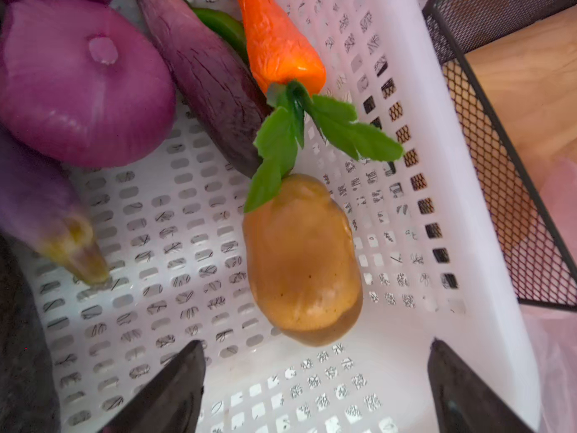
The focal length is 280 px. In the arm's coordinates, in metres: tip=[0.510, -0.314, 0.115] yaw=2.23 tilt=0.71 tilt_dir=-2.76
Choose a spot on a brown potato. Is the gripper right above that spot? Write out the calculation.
Brown potato: pixel (303, 272)
Spot straight below the gripper: (292, 326)
Error right in the image ~ 0.003 m
Error up in the image ~ 0.025 m
Image right, in the arm's axes = (cos(yaw), sin(yaw)) = (cos(2.23), sin(2.23)) = (-0.612, 0.790)
Image up, in the arm's axes = (-sin(yaw), cos(yaw)) = (-0.790, -0.612)
Move = error right * image right + error up * image up = 0.003 * (-0.612, 0.790) + 0.025 * (-0.790, -0.612) = (-0.022, -0.013) m
Goal = tip + move = (0.510, -0.314) + (-0.022, -0.013) = (0.488, -0.327) m
Distance to move = sqrt((-0.022)**2 + (-0.013)**2) = 0.026 m
Lined up (within 0.02 m)? 0.026 >= 0.02, so no
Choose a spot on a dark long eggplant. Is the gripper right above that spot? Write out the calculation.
Dark long eggplant: pixel (214, 80)
Spot straight below the gripper: (292, 326)
Error right in the image ~ -0.046 m
Error up in the image ~ 0.119 m
Image right, in the arm's axes = (cos(yaw), sin(yaw)) = (cos(2.23), sin(2.23)) = (-0.612, 0.790)
Image up, in the arm's axes = (-sin(yaw), cos(yaw)) = (-0.790, -0.612)
Move = error right * image right + error up * image up = -0.046 * (-0.612, 0.790) + 0.119 * (-0.790, -0.612) = (-0.066, -0.109) m
Goal = tip + move = (0.510, -0.314) + (-0.066, -0.109) = (0.444, -0.423) m
Distance to move = sqrt((-0.066)**2 + (-0.109)**2) = 0.127 m
Lined up (within 0.02 m)? 0.127 >= 0.02, so no
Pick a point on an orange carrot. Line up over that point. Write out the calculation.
Orange carrot: pixel (284, 59)
Spot straight below the gripper: (292, 326)
Error right in the image ~ -0.011 m
Error up in the image ~ 0.120 m
Image right, in the arm's axes = (cos(yaw), sin(yaw)) = (cos(2.23), sin(2.23)) = (-0.612, 0.790)
Image up, in the arm's axes = (-sin(yaw), cos(yaw)) = (-0.790, -0.612)
Move = error right * image right + error up * image up = -0.011 * (-0.612, 0.790) + 0.120 * (-0.790, -0.612) = (-0.088, -0.082) m
Goal = tip + move = (0.510, -0.314) + (-0.088, -0.082) = (0.422, -0.396) m
Distance to move = sqrt((-0.088)**2 + (-0.082)**2) = 0.120 m
Lined up before the move (within 0.02 m)? 0.120 >= 0.02, so no
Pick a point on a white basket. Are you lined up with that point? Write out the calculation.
White basket: pixel (167, 202)
Spot straight below the gripper: (292, 326)
Error right in the image ~ -0.073 m
Error up in the image ~ 0.063 m
Image right, in the arm's axes = (cos(yaw), sin(yaw)) = (cos(2.23), sin(2.23)) = (-0.612, 0.790)
Image up, in the arm's axes = (-sin(yaw), cos(yaw)) = (-0.790, -0.612)
Move = error right * image right + error up * image up = -0.073 * (-0.612, 0.790) + 0.063 * (-0.790, -0.612) = (-0.005, -0.096) m
Goal = tip + move = (0.510, -0.314) + (-0.005, -0.096) = (0.505, -0.410) m
Distance to move = sqrt((-0.005)**2 + (-0.096)**2) = 0.096 m
Lined up (within 0.02 m)? 0.096 >= 0.02, so no
